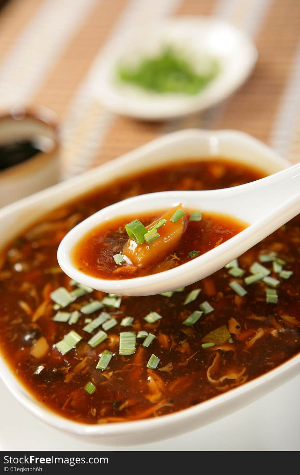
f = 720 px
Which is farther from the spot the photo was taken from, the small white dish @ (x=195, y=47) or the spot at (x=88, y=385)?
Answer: The small white dish @ (x=195, y=47) is more distant.
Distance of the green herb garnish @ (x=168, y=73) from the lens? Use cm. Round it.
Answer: Its depth is about 41 cm.
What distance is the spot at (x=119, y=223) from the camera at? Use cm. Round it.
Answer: It's roughly 29 cm from the lens.
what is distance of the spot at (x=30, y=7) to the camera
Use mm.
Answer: Maybe 540 mm.
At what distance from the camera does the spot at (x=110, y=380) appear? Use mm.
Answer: The camera is 282 mm from the spot at (x=110, y=380).
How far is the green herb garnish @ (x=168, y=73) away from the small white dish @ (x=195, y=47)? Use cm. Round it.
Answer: Around 3 cm.
